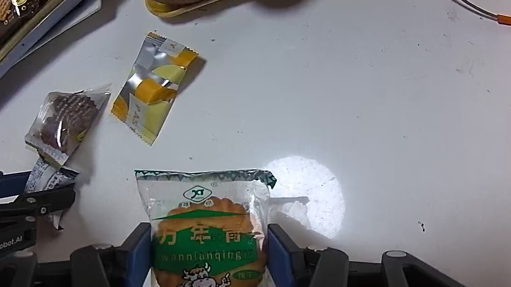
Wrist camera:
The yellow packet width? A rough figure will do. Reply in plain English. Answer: Something like 40 mm.
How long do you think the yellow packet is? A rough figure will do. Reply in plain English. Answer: Estimated 75 mm.
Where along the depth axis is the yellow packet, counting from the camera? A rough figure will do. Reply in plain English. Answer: 259 mm.
